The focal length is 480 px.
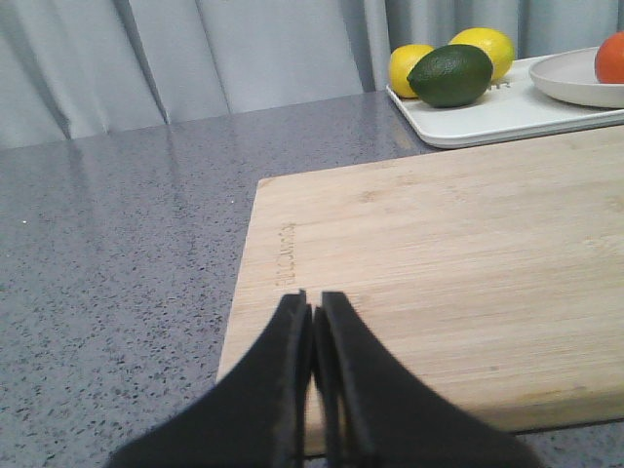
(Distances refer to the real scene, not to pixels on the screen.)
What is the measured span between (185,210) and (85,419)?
20.3cm

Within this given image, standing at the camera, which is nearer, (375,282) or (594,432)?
(594,432)

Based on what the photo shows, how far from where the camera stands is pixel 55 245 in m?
0.36

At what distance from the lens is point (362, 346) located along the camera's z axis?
3.35 inches

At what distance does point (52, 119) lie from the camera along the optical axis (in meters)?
0.65

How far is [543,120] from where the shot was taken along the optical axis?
1.451ft

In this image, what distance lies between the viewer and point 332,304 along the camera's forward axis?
0.10m

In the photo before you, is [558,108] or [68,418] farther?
[558,108]

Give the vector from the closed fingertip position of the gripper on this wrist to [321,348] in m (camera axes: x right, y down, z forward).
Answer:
(0.002, -0.005, -0.015)

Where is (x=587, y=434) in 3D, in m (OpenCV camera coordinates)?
(0.092, 0.074, 0.163)

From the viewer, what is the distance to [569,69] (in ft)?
1.83

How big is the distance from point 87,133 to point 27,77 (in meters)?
0.10

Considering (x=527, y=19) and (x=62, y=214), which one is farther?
(x=527, y=19)

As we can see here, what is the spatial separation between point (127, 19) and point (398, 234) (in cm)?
50.4

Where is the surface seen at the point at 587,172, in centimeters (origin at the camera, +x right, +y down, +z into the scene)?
(17.2, -2.6, 30.4)

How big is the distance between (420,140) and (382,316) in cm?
27.9

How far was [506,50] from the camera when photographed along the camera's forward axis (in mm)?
553

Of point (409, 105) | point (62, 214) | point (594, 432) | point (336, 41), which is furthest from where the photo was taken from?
point (336, 41)

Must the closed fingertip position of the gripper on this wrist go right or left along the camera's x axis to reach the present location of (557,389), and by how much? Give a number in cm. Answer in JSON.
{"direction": "right", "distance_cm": 8.2}

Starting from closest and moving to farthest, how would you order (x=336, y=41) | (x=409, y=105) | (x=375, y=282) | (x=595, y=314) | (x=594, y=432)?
(x=594, y=432), (x=595, y=314), (x=375, y=282), (x=409, y=105), (x=336, y=41)

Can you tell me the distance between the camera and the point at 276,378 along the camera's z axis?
0.07 m

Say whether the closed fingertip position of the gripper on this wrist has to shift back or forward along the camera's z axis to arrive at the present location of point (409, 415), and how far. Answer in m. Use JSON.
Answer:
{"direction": "back", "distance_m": 0.054}

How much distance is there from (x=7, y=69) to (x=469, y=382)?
66.8 cm

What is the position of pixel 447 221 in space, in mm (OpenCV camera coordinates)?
(76, 4, 273)

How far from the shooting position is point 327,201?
32.0 centimetres

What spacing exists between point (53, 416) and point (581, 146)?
0.35 metres

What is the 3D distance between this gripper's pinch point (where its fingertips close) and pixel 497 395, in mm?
82
